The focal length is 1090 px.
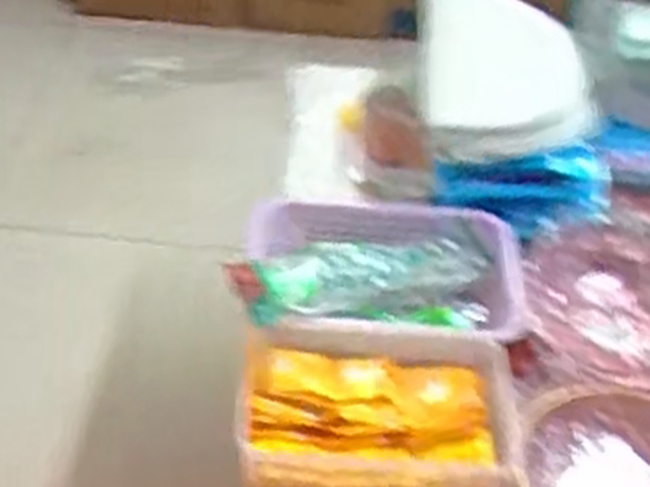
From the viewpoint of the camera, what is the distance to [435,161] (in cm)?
134.2

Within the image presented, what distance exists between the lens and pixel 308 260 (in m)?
1.262

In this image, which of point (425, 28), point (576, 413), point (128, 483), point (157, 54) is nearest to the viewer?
point (576, 413)

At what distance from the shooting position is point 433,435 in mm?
1114

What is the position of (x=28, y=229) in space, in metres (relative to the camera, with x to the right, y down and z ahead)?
(-0.593, -0.027, 2.152)

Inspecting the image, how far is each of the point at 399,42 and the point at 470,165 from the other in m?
1.531

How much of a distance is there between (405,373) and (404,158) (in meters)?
0.443

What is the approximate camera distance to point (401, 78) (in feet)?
5.139

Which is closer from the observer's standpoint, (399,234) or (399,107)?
(399,234)

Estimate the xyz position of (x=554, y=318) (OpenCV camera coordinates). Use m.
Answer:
(0.249, 0.081, 1.194)

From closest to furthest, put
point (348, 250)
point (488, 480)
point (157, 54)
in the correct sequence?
point (488, 480)
point (348, 250)
point (157, 54)

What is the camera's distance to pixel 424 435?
1.117m

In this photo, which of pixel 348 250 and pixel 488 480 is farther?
pixel 348 250

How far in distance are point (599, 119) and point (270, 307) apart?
54.4cm

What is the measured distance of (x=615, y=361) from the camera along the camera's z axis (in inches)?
46.88

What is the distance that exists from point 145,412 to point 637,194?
0.854m

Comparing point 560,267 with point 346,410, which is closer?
point 346,410

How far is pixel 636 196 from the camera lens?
4.604 ft

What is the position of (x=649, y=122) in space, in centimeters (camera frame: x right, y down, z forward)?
(43.2, -16.2, 147.5)

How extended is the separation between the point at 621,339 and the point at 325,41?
5.588 feet

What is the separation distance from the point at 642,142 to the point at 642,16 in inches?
6.63

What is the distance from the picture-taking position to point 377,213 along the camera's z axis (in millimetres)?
1378

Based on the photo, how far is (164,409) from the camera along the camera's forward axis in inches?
68.64
